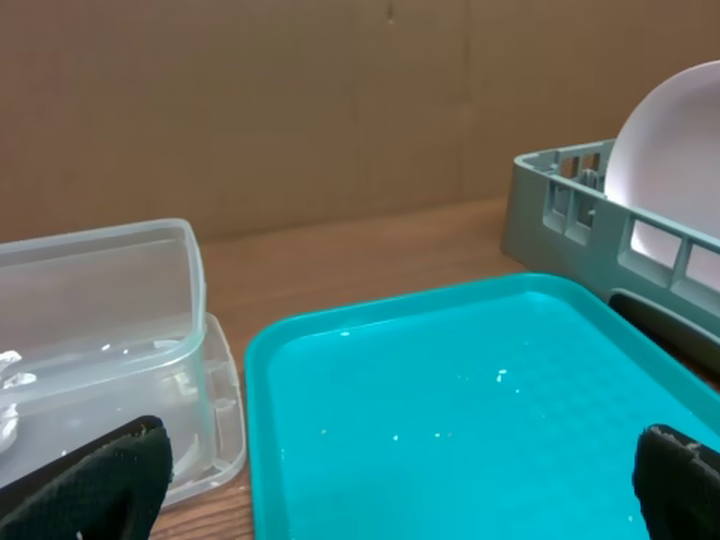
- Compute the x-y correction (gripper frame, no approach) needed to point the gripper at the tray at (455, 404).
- right: 0.036 m, down: 0.160 m
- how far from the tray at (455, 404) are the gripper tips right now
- roughly 0.254 m
